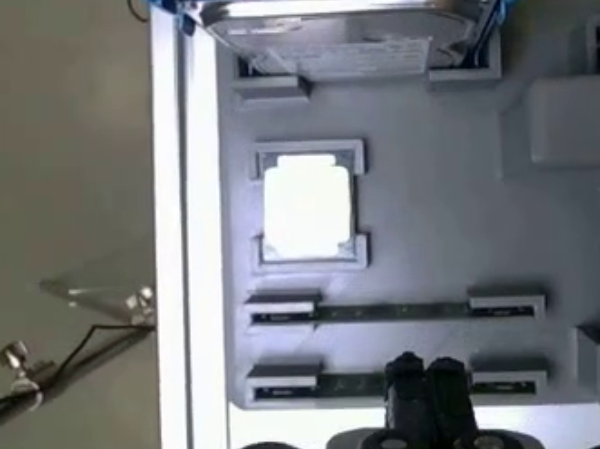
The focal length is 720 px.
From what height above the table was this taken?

0.368 m

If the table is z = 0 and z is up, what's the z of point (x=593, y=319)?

0.017 m

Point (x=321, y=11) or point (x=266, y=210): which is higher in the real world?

point (x=321, y=11)

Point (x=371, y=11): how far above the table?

0.151 m

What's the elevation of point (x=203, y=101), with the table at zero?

0.000 m

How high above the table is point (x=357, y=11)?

0.151 m

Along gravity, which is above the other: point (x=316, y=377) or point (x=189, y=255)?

point (x=316, y=377)

